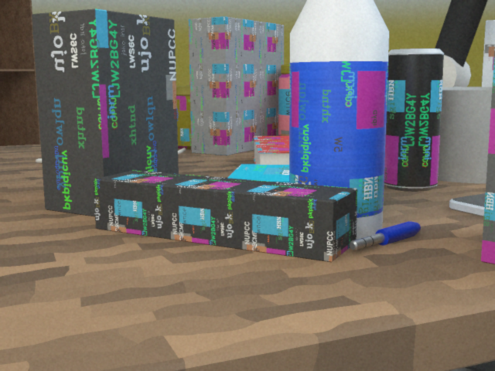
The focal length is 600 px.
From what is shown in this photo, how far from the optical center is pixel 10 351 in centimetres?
24.5

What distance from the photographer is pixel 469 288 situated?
0.31 meters

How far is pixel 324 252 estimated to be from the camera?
0.36 meters

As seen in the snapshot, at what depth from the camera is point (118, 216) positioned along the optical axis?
0.43 meters

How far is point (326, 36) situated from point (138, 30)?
17.7cm

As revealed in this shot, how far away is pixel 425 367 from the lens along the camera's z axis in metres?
0.28

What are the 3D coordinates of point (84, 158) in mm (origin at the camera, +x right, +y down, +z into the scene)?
(-129, -22, 475)

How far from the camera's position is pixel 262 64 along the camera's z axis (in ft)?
2.99

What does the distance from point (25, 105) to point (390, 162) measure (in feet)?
4.59

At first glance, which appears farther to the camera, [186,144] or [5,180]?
[186,144]

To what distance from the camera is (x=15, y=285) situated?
322 mm

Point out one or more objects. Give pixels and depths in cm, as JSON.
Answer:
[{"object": "plug", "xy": [387, 236], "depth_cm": 38.9}]

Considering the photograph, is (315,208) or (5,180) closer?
(315,208)

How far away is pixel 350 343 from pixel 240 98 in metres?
0.64

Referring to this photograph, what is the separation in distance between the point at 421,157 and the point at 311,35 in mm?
226

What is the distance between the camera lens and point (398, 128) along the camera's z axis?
568mm

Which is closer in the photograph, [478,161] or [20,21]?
[478,161]

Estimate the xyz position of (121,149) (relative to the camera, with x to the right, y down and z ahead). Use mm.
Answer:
(-102, -29, 483)
